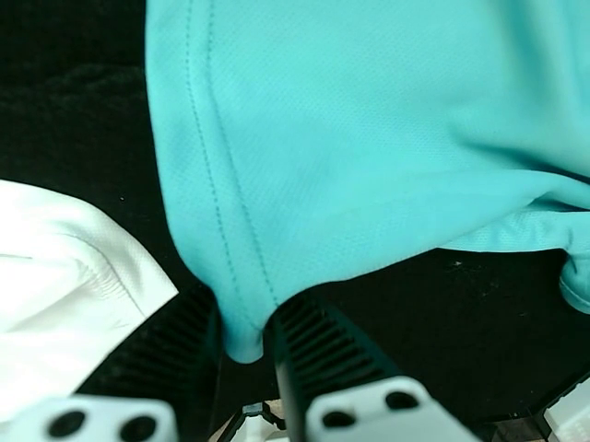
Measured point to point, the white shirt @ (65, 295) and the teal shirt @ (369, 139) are 5.2 inches apart.
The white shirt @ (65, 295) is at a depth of 6.5 inches.
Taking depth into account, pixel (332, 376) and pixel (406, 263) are 5.0 inches apart.
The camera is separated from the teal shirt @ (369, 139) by 6.1 inches.
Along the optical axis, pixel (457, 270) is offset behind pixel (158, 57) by 3.1 inches.
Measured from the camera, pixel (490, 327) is 9.3 inches away.
